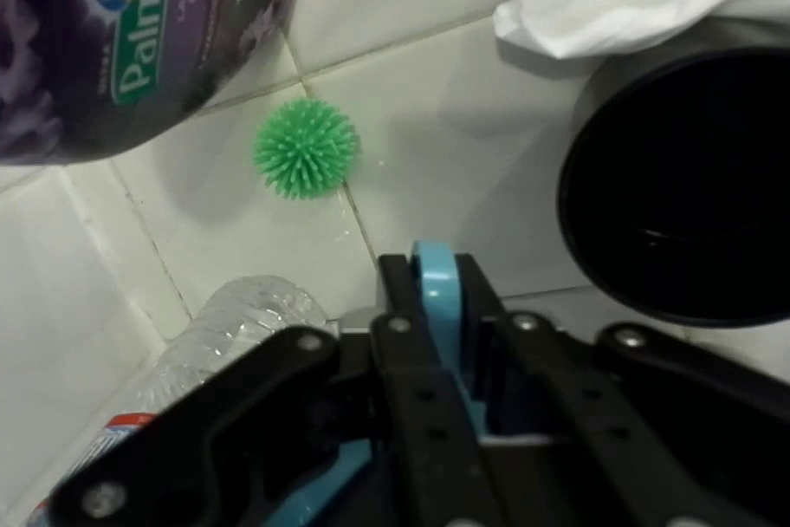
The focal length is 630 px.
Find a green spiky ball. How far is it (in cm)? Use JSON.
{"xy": [305, 147], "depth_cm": 23.4}
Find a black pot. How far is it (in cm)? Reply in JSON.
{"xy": [718, 188], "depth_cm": 20.3}
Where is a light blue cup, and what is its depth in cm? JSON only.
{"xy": [439, 289], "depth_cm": 15.0}
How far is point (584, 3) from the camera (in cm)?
17.4
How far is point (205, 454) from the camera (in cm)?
9.1
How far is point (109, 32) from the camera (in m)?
0.145
